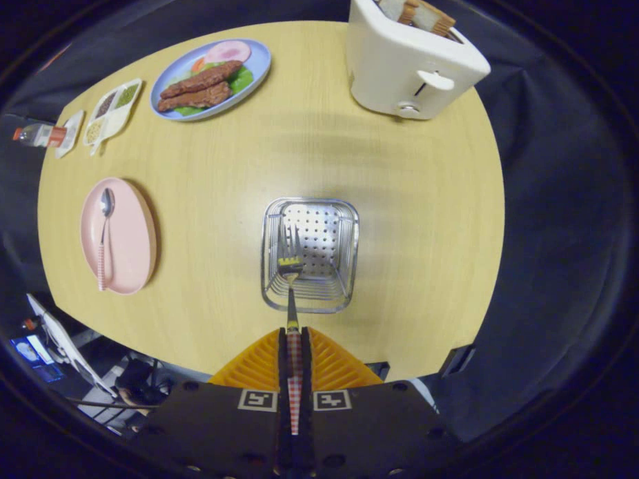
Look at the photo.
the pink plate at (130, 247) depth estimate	29.0 centimeters
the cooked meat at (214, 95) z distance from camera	22.1 centimeters
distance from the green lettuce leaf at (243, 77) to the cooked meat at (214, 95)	6.4 centimeters
